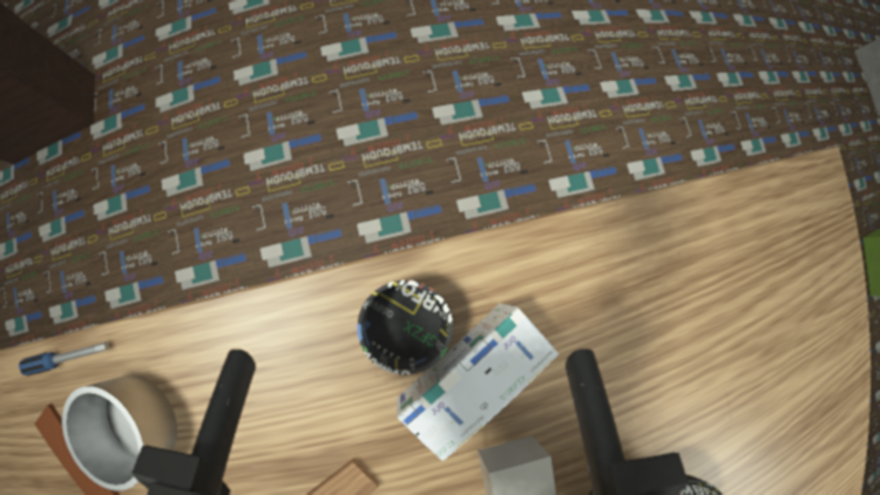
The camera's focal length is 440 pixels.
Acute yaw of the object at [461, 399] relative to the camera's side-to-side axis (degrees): 42 deg
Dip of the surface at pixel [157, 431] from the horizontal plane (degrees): 88 deg
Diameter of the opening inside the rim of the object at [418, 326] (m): 0.045 m
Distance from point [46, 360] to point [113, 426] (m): 0.071 m
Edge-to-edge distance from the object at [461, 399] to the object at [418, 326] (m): 0.007 m
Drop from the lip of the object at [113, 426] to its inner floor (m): 0.045 m
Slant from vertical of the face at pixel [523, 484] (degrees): 90 deg
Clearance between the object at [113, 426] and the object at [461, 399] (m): 0.149 m
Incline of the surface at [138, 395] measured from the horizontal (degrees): 88 deg
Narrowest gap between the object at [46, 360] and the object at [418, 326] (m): 0.180 m
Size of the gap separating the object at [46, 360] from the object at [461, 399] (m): 0.200 m
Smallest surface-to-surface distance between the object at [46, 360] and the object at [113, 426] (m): 0.019 m
